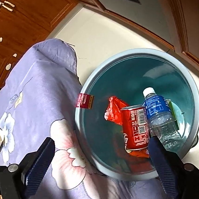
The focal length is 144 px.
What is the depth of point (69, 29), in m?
1.249
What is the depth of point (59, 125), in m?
0.239
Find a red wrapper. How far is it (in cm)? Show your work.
Position in the image: (113, 109)
Edges: (112, 122), (119, 98)
Apparent size = sqrt((119 - 112)**2 + (122 - 98)**2) = 25 px
Real size ~ 5.6 cm
Distance = focal length * real size / apparent size = 144 * 5.6 / 25 = 32.3 cm
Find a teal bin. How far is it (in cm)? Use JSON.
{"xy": [193, 81], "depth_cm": 18.1}
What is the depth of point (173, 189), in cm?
6.2
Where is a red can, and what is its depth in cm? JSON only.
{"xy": [135, 128], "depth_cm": 29.1}
